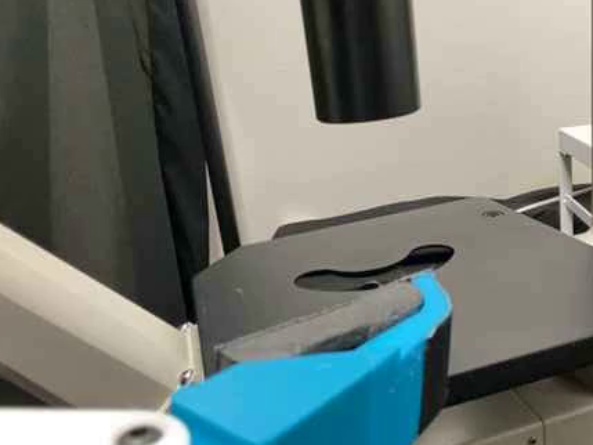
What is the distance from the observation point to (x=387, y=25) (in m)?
0.237

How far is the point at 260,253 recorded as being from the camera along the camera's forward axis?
350 millimetres

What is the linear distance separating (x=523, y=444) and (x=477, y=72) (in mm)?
758

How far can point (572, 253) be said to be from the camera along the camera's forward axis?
28.1cm

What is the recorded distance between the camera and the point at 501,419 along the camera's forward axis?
0.266 meters

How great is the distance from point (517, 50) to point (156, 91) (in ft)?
1.809

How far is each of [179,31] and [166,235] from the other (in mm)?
313

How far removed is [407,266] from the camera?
30.6 centimetres

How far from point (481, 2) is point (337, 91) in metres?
0.749

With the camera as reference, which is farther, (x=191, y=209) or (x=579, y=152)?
(x=191, y=209)

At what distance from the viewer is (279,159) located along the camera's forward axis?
1.001m

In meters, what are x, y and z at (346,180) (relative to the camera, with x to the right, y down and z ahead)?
(0.080, -0.068, 0.997)

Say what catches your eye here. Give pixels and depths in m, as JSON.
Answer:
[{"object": "dark tube", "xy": [357, 38], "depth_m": 0.237}]

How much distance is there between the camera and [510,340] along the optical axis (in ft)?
0.724

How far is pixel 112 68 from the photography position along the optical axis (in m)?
0.879

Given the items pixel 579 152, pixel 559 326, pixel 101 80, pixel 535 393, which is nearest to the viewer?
pixel 559 326

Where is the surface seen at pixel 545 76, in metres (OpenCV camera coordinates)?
(0.378, -0.222, 0.919)

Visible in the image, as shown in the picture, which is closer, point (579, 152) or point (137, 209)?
point (579, 152)
